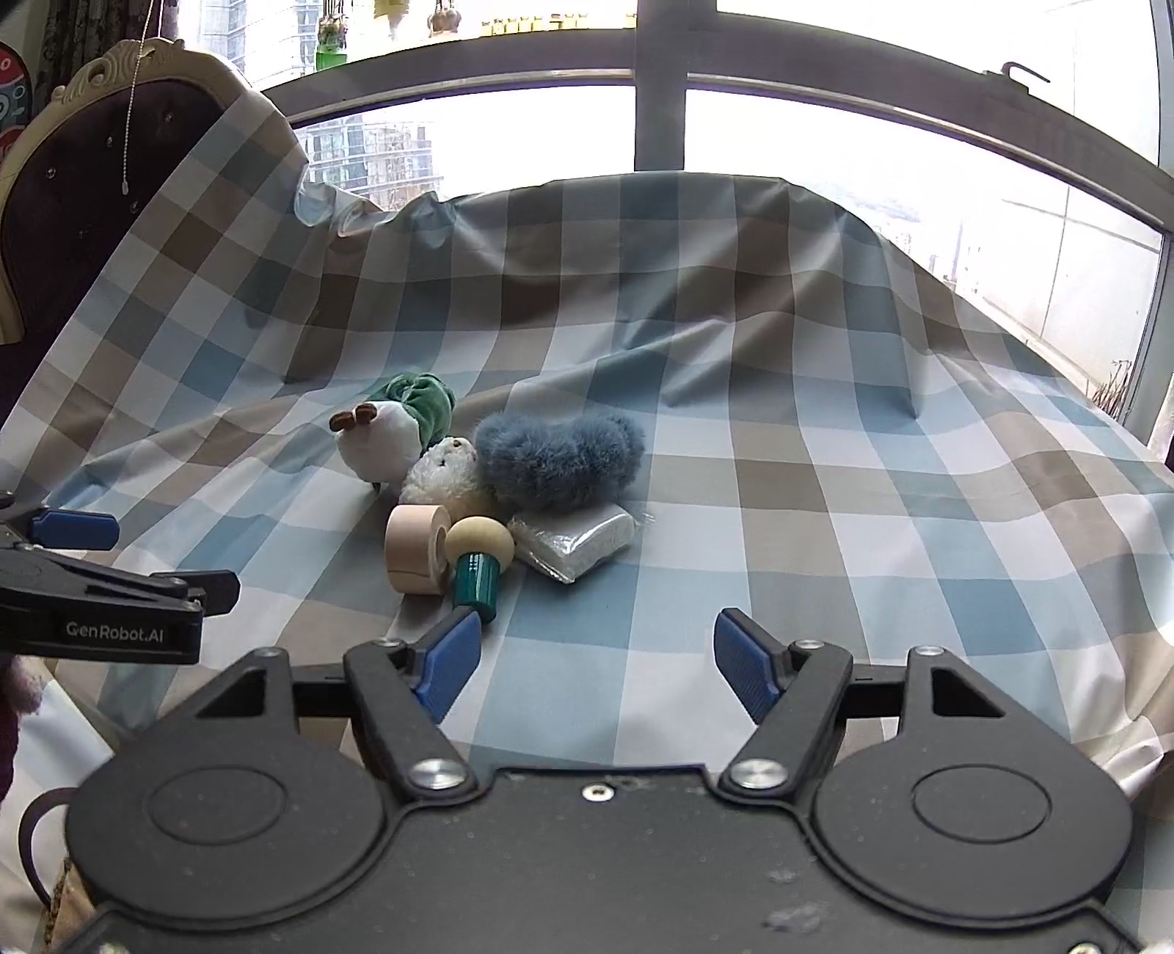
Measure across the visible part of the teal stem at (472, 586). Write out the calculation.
True size ≈ 2.3 cm
Opposite edges: (453, 584), (498, 590)
Size in pixels = sqrt((498 - 453)^2 + (590 - 584)^2) = 45 px
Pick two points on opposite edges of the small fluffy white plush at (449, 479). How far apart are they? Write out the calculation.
True size ≈ 4.8 cm
Opposite edges: (402, 488), (479, 474)
Size in pixels = sqrt((479 - 402)^2 + (488 - 474)^2) = 78 px
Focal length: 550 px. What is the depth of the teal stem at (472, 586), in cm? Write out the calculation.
Depth = focal length * true size / size in pixels = 550 * 2.3 / 45 = 28.1 cm
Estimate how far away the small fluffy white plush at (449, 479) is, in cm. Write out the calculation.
Depth = focal length * true size / size in pixels = 550 * 4.8 / 78 = 33.8 cm
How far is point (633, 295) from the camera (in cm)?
52.6
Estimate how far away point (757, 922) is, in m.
0.04
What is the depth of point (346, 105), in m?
0.67
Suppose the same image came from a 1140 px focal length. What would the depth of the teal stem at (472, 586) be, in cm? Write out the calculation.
Depth = focal length * true size / size in pixels = 1140 * 2.3 / 45 = 58.3 cm
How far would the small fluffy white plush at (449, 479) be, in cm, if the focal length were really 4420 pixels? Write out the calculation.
Depth = focal length * true size / size in pixels = 4420 * 4.8 / 78 = 272.0 cm
